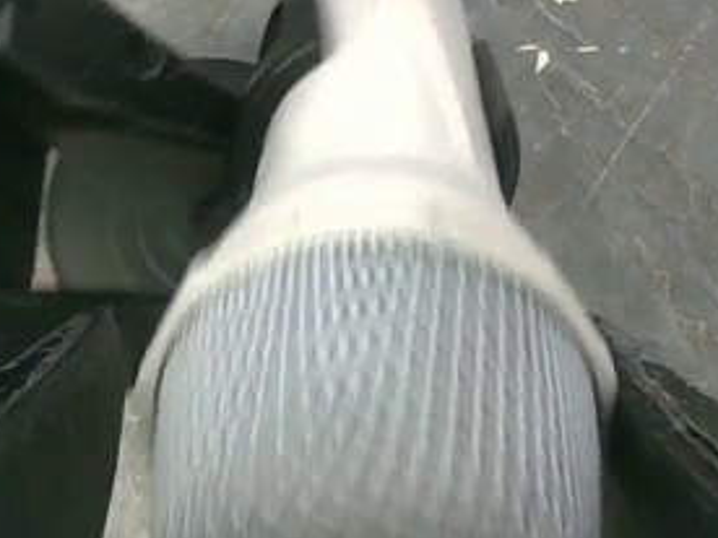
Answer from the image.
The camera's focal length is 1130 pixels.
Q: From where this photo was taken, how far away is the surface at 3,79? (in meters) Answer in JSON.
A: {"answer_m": 0.159}
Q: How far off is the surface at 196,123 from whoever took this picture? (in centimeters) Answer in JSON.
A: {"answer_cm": 19.7}
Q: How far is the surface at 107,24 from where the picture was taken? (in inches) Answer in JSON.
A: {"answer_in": 7.0}
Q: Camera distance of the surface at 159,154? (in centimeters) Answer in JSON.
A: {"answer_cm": 19.7}
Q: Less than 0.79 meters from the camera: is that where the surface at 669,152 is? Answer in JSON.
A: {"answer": true}
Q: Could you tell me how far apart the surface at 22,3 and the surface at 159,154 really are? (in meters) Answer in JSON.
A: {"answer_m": 0.049}
